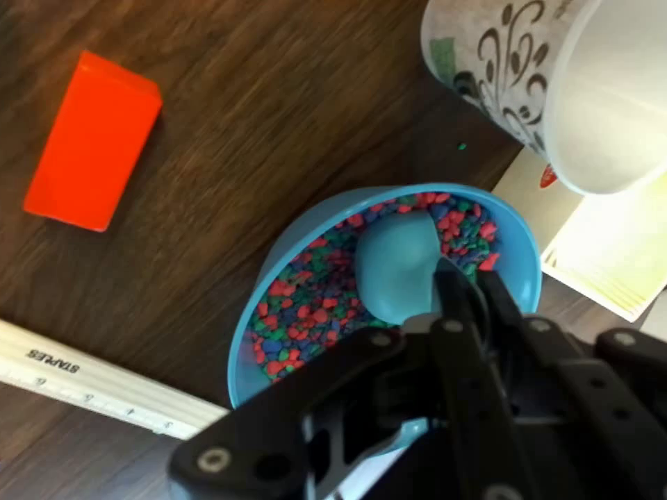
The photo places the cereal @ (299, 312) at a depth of 28 cm.
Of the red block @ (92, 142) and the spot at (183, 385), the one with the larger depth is the spot at (183, 385).
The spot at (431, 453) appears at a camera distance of 9 cm.
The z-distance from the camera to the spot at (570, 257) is 36 cm.
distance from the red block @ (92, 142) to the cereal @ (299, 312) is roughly 13 cm
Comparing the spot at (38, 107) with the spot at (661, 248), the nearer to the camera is the spot at (38, 107).
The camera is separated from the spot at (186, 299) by 28 cm.
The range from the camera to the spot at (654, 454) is 7 cm.
